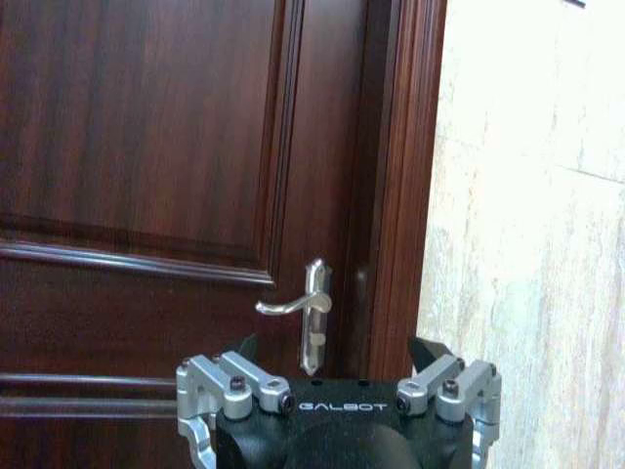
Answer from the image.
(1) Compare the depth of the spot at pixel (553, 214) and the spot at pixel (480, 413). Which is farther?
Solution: The spot at pixel (553, 214) is further.
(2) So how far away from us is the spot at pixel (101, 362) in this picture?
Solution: Around 45 centimeters.
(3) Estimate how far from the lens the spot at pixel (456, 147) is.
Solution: Somewhere near 48 centimeters.
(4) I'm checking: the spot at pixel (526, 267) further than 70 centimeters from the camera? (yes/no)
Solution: No
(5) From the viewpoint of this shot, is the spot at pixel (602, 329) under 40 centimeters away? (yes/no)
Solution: No
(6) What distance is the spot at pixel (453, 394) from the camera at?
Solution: It's about 12 centimeters away.
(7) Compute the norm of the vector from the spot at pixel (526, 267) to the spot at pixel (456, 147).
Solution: It's about 20 centimeters.
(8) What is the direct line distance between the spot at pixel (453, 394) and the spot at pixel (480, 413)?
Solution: Close to 4 centimeters.
